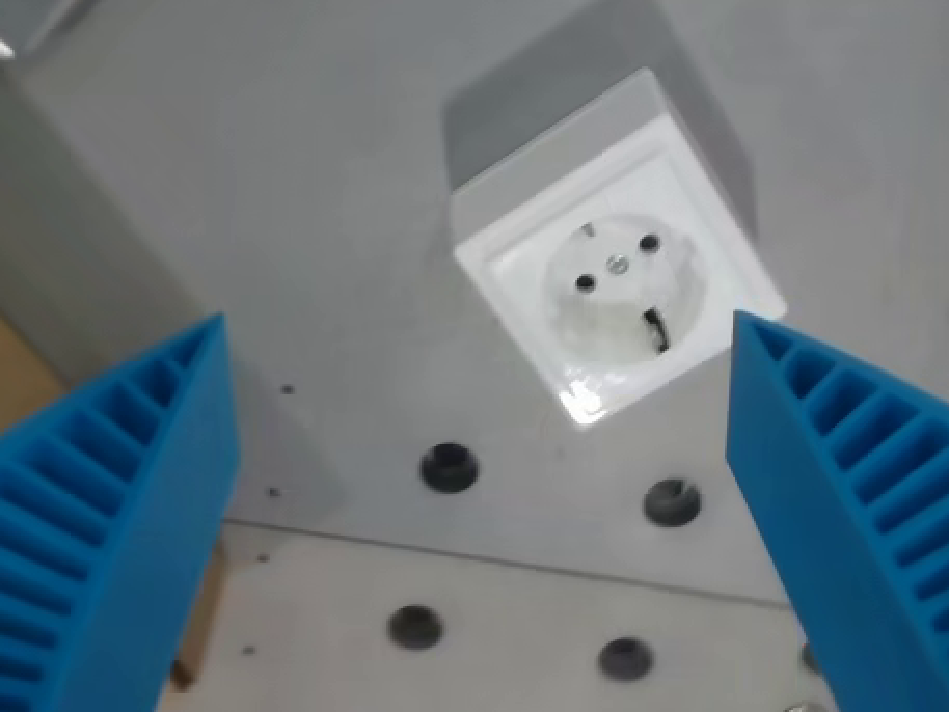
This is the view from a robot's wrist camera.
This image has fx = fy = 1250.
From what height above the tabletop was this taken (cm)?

~33.4cm

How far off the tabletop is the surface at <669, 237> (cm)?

~4.1cm

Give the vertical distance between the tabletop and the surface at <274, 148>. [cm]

~0.0cm

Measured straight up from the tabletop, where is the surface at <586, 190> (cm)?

~4.5cm

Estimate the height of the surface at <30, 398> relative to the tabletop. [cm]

~2.2cm

